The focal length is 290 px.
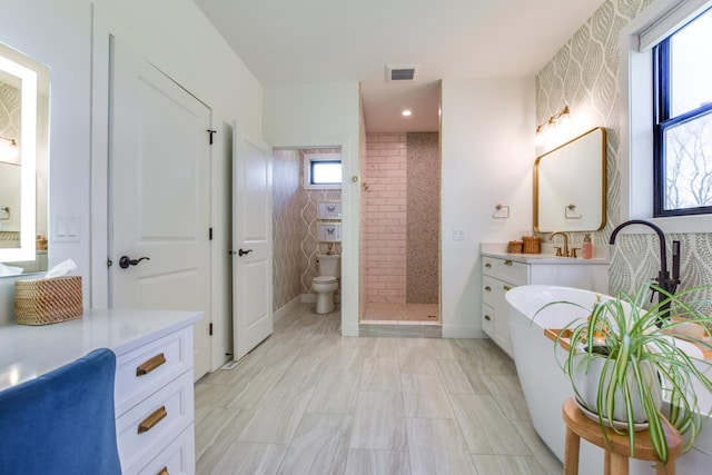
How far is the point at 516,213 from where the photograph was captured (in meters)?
3.02

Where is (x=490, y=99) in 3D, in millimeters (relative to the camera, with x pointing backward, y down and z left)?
(-3049, -1428, -1388)

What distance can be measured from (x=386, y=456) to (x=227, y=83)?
9.44ft

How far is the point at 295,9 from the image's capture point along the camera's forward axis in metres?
2.13

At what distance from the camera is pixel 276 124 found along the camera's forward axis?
3.18 meters

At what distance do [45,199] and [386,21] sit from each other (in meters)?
2.35

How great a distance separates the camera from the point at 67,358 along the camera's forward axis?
70 cm

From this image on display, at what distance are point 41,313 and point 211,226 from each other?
134 centimetres

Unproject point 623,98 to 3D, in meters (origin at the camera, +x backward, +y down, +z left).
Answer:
(-1.89, -0.89, -1.72)

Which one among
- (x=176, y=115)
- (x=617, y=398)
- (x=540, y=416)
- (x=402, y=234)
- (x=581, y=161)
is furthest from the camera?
(x=402, y=234)

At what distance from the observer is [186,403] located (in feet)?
3.38

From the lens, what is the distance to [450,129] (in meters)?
3.07

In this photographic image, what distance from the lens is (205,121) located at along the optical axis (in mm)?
2189

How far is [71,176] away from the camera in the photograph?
1.25 metres

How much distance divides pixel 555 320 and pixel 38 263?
8.82 ft

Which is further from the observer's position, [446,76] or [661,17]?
[446,76]

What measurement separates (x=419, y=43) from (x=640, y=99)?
1.60 m

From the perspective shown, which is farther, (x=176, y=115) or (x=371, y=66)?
(x=371, y=66)

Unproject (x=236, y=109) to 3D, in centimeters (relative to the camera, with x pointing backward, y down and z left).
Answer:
(-265, -115, 108)

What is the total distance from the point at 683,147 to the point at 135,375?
272 cm

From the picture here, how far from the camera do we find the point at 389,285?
14.7 ft

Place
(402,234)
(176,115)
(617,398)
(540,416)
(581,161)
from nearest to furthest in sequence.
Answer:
(617,398)
(540,416)
(176,115)
(581,161)
(402,234)
